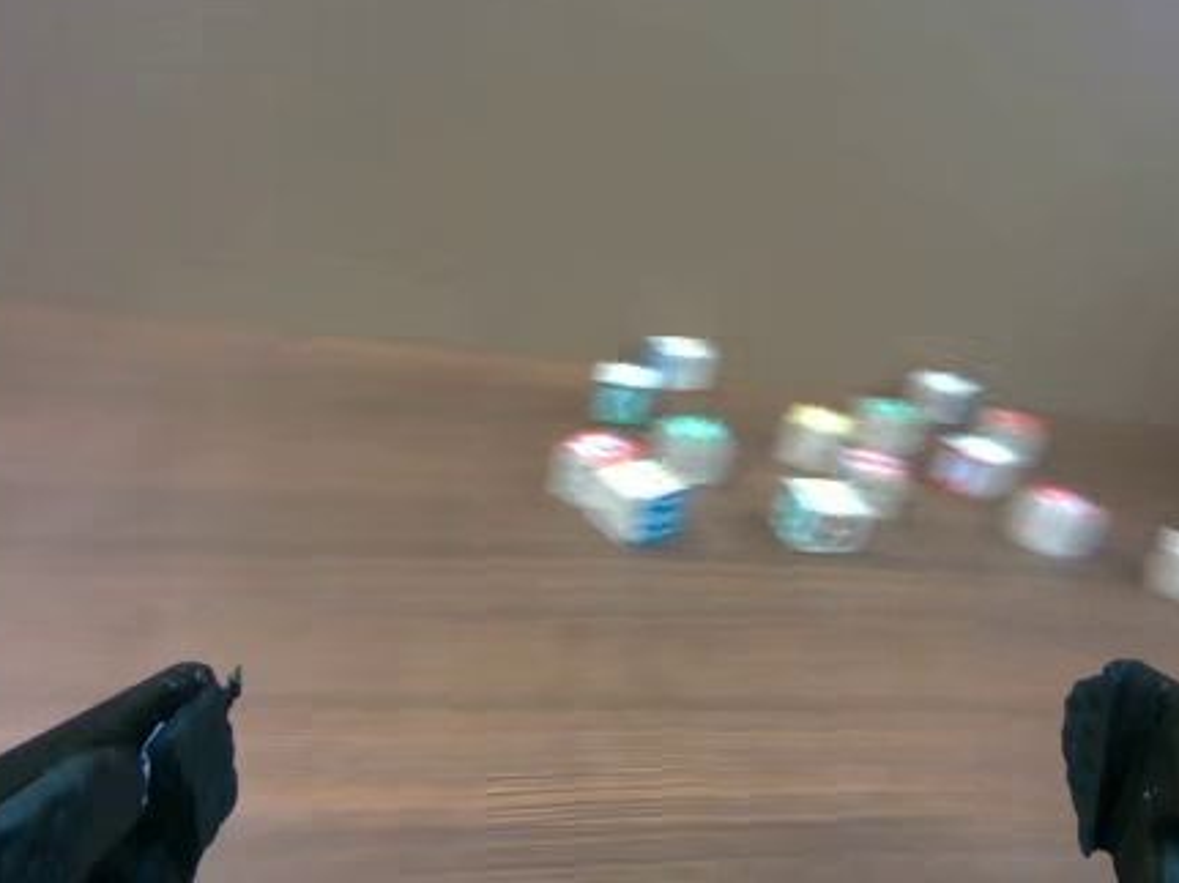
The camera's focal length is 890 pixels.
Figure out the length of the cubes. Report lengths in meters. Tell me briefly.
Answer: It comes to about 0.057 metres.
Looking at the picture, what's the actual width of the cubes, in meters? Tell me briefly.
Answer: Somewhere near 0.040 metres.
